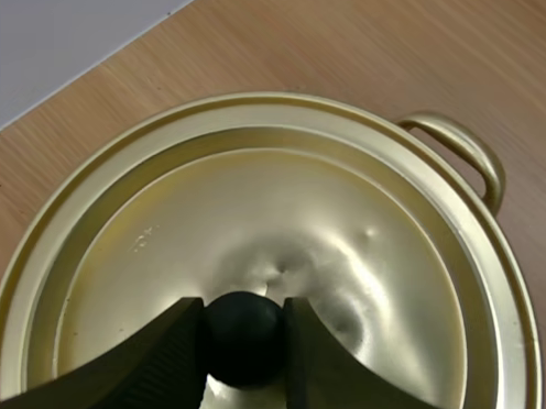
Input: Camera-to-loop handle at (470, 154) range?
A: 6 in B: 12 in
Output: A
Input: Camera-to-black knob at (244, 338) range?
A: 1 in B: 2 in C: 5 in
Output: C
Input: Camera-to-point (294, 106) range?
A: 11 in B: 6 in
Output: B
